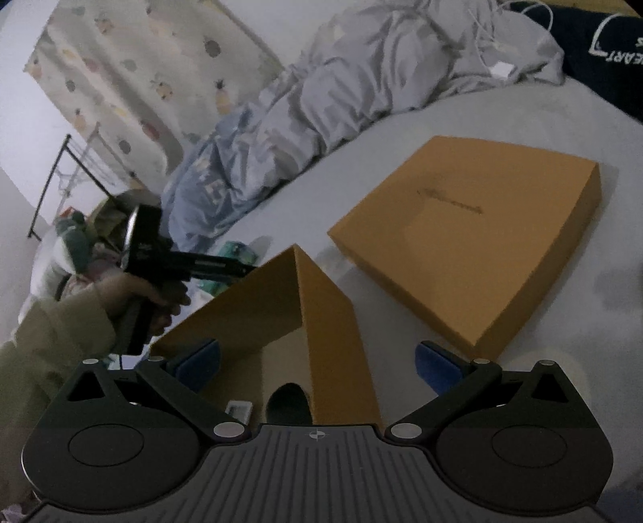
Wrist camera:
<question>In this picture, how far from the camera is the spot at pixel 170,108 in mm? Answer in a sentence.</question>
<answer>It's 1184 mm away.</answer>
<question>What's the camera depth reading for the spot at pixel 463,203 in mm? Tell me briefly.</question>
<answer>Somewhere near 300 mm.</answer>
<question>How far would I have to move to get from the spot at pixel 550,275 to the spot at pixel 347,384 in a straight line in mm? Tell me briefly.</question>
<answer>Looks like 203 mm.</answer>
